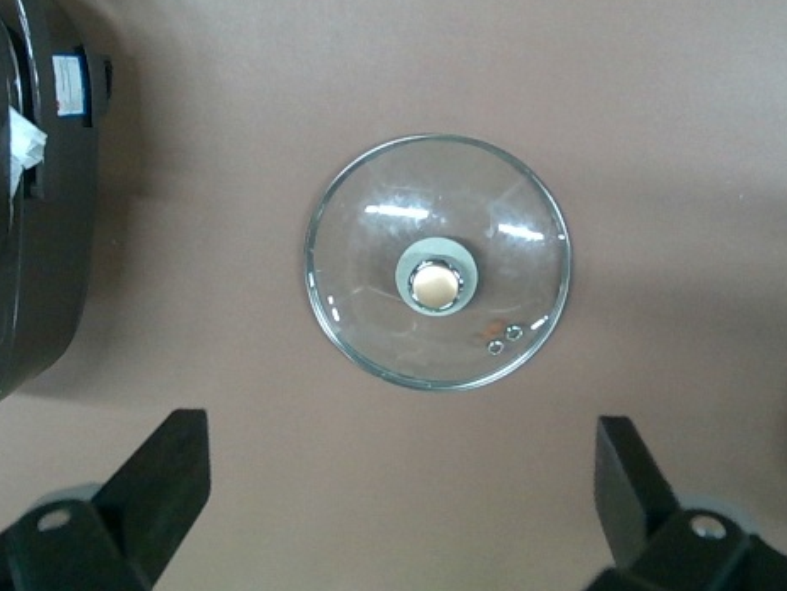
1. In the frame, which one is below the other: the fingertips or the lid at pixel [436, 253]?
the fingertips
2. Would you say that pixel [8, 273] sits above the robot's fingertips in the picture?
yes
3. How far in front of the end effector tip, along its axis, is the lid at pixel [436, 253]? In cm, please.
39.6 cm
